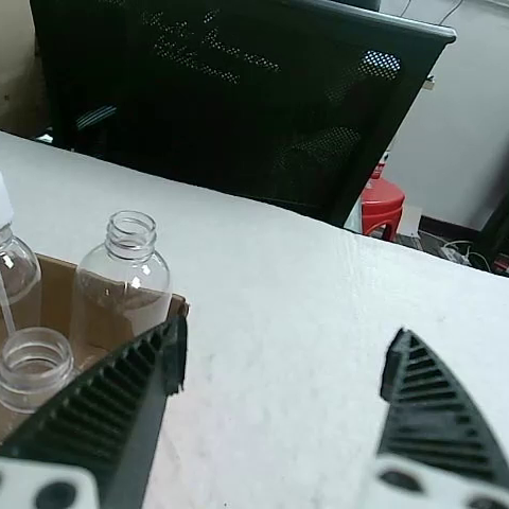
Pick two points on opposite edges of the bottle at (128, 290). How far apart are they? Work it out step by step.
Physical span ≈ 4.0 cm
Edge pixels: (74, 287), (170, 294)
Span in the image = √((170 − 74)² + (294 − 287)²) = 96 px
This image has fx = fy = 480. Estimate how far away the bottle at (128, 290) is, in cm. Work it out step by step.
Depth = focal length × physical span / span in the image = 480 × 4.0 / 96 = 20.0 cm
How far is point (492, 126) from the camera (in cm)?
189.2
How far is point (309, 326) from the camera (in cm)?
33.8
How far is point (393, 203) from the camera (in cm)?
140.9
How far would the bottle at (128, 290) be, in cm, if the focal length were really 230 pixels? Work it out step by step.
Depth = focal length × physical span / span in the image = 230 × 4.0 / 96 = 9.6 cm
